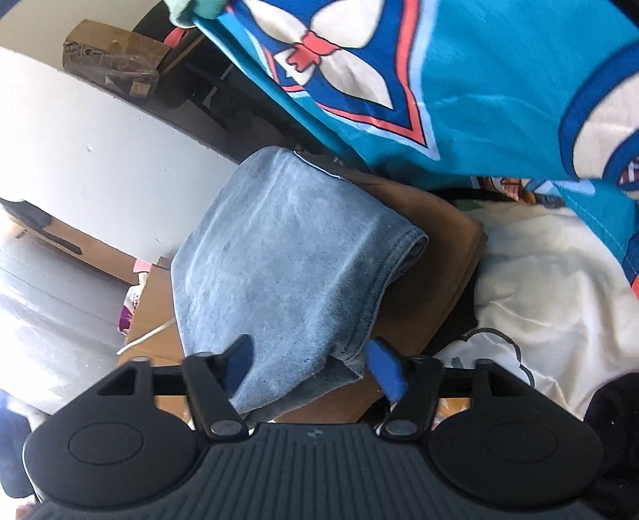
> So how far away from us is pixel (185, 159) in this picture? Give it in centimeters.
41.4 centimeters
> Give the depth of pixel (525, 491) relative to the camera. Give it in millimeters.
34 millimeters
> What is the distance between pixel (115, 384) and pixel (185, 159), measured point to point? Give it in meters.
0.437 meters
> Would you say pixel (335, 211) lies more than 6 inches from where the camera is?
yes
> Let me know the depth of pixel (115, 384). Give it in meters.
0.066 meters
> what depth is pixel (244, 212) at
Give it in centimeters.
30.1 centimeters
